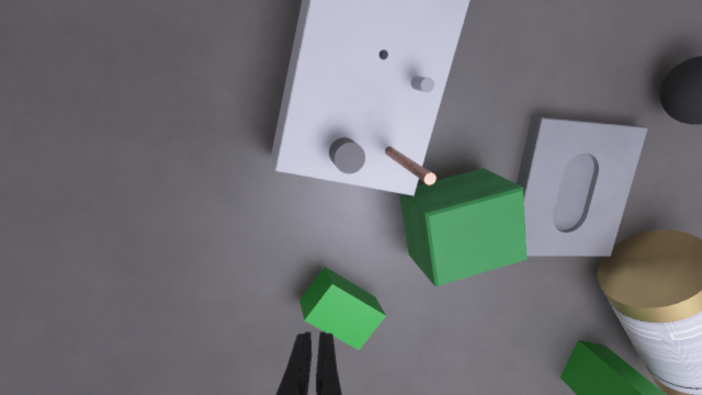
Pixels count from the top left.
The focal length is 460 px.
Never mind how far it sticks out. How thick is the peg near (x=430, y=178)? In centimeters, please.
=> 0.5
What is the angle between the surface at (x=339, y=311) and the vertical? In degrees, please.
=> 90
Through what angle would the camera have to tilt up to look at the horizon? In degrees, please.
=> 68
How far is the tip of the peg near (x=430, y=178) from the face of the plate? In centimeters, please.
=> 5.6
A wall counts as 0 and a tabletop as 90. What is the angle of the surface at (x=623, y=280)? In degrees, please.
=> 0
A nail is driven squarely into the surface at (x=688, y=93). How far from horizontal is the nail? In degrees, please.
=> 25
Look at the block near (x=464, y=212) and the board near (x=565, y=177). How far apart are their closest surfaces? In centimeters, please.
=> 1.4
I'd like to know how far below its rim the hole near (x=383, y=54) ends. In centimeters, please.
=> 0.9
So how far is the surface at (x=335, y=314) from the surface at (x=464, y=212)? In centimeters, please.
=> 9.9
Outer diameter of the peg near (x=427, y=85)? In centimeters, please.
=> 0.7
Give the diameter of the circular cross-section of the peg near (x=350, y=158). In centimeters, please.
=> 1.6
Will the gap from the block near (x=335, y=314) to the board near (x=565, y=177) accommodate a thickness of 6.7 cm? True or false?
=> True.
